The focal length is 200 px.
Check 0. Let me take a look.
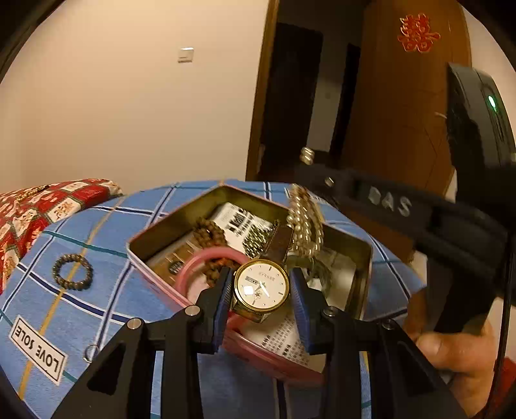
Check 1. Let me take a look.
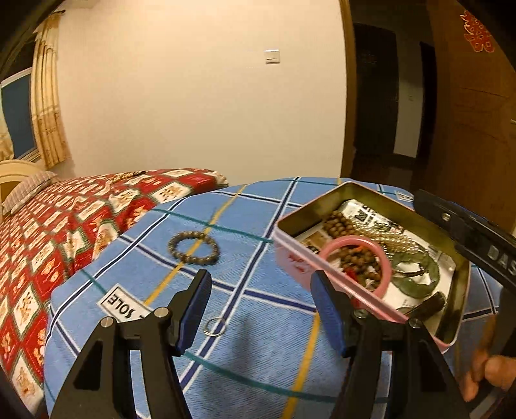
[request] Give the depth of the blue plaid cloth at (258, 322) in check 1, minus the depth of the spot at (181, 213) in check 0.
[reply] -4.8 centimeters
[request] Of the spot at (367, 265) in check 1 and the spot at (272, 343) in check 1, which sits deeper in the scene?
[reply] the spot at (367, 265) in check 1
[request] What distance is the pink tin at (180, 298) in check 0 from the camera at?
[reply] 11.8 centimeters
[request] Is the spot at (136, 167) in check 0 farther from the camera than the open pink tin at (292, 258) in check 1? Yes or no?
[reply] yes
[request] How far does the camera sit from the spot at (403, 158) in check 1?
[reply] 227.8 centimeters
